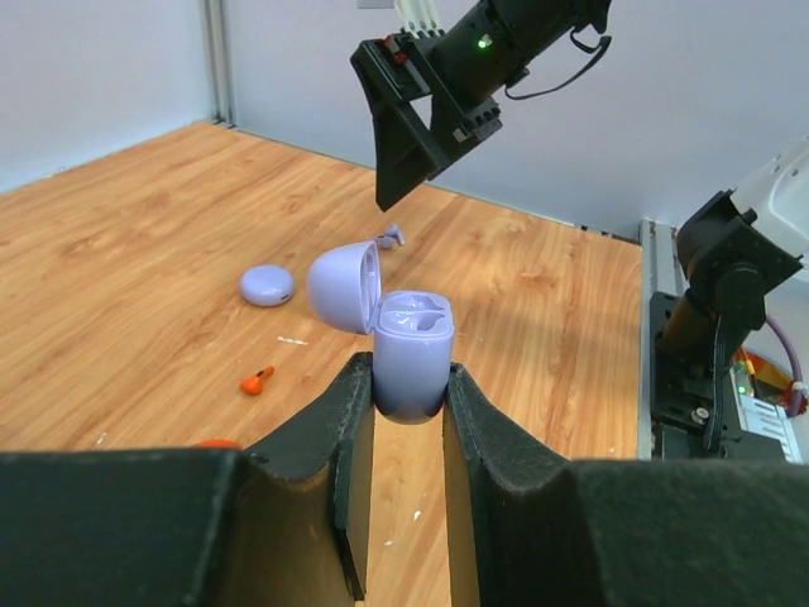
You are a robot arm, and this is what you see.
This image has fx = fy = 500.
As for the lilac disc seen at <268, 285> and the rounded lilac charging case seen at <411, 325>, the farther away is the lilac disc.
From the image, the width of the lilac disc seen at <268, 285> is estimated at 4.8 cm.
